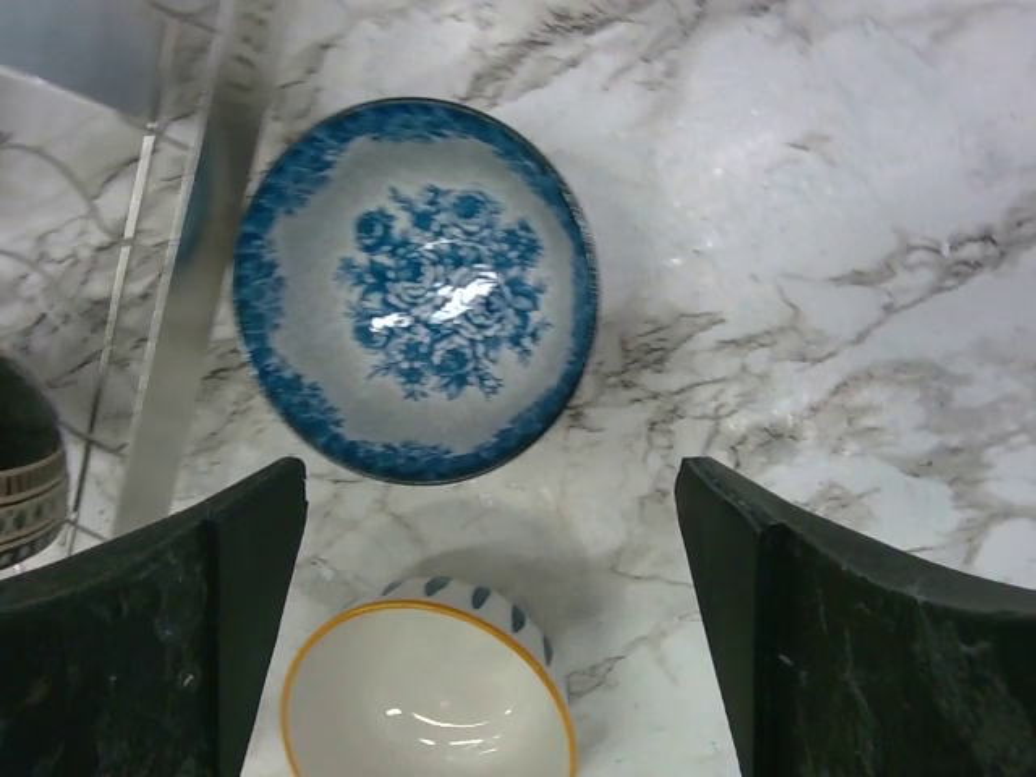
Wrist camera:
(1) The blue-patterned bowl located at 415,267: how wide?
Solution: ~0.117 m
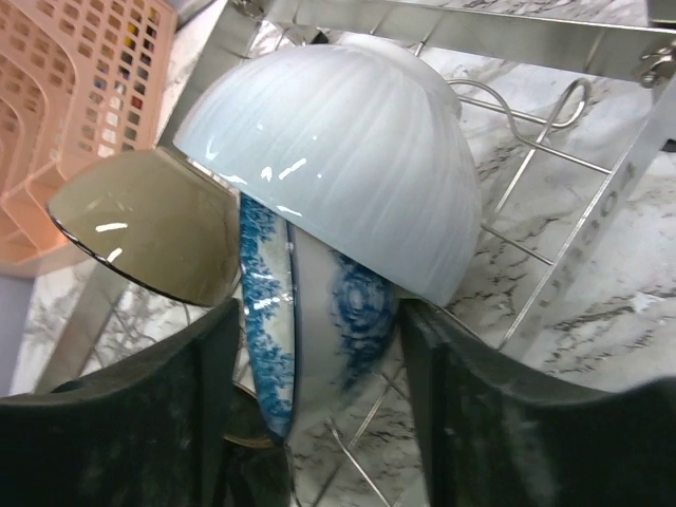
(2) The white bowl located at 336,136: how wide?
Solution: ~0.090 m
